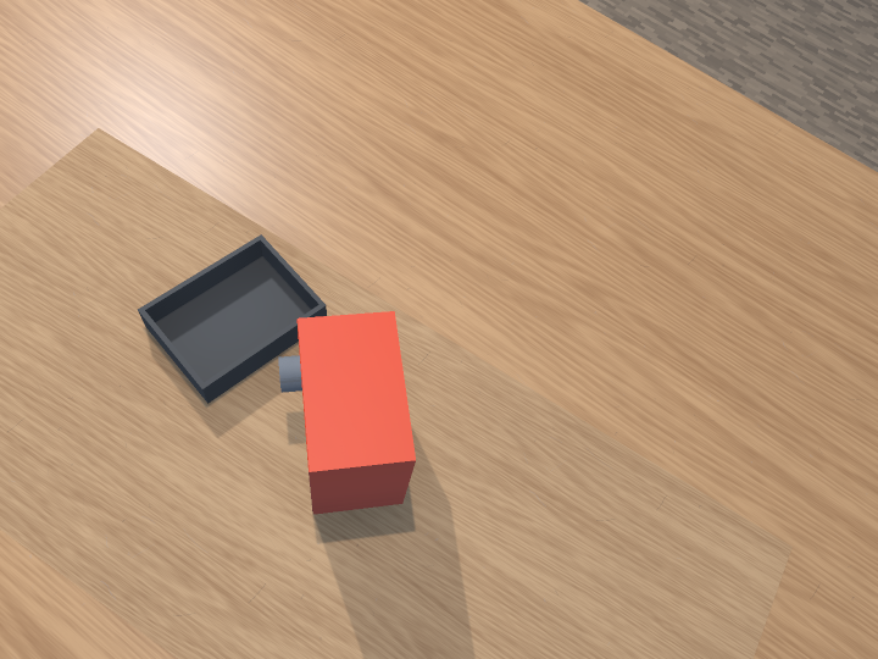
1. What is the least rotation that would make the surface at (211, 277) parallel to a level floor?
89°
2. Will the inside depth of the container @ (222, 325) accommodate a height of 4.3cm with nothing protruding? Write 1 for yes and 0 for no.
0
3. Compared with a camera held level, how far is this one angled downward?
61°
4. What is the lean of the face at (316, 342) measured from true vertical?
90°
